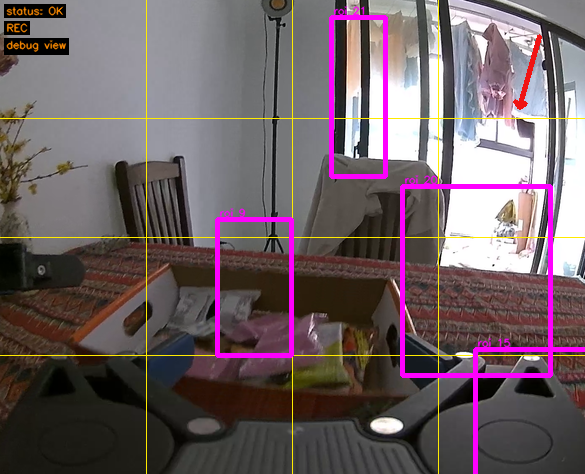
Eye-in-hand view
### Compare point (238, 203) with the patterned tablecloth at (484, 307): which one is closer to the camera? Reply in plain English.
The patterned tablecloth at (484, 307) is closest.

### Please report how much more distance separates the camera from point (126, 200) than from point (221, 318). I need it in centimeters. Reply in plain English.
49.5 cm.

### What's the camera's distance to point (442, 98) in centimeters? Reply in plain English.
That's 173.1 cm.

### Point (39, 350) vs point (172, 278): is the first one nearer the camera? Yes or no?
Yes.

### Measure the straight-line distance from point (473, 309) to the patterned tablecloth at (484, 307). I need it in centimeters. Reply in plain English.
It comes to 2.8 cm.

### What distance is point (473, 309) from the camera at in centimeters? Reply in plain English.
45.1 cm.

